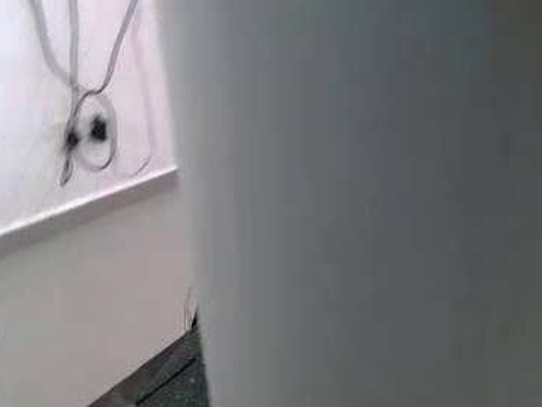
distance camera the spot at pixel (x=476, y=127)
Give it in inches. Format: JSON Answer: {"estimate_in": 1.7}
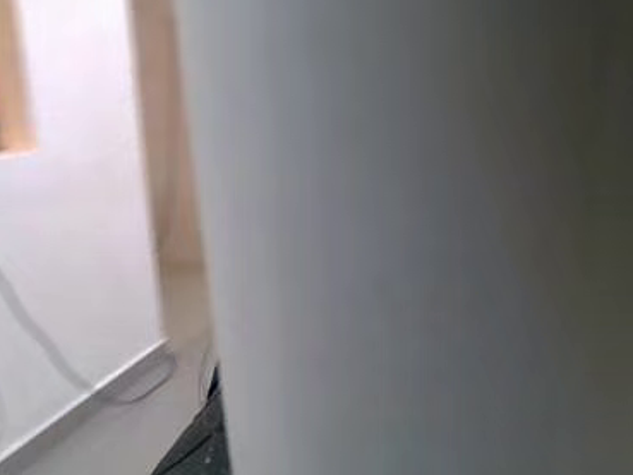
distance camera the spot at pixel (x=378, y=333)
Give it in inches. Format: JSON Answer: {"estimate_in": 1.9}
